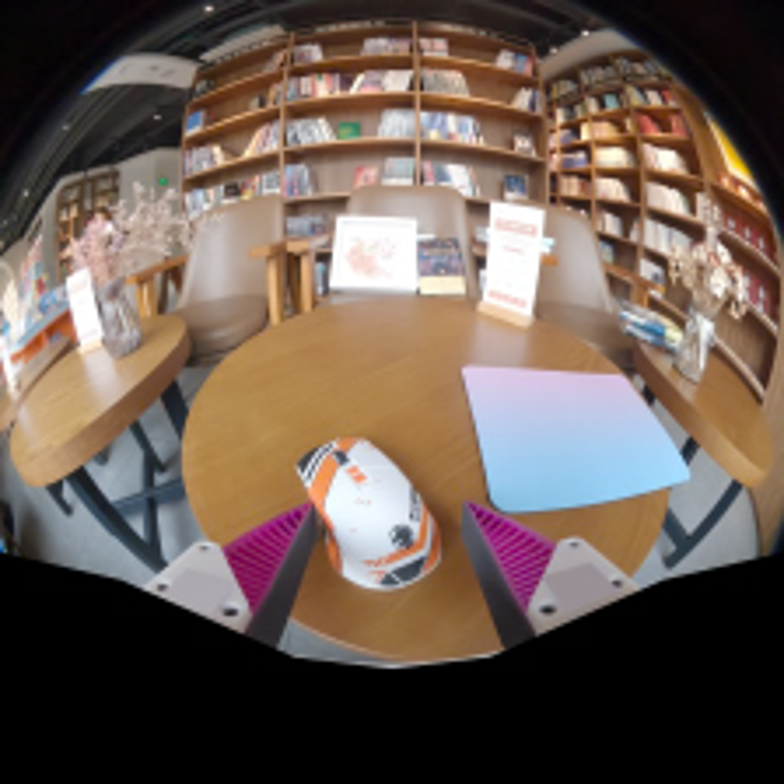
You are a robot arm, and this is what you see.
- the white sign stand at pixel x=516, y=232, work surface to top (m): 0.200
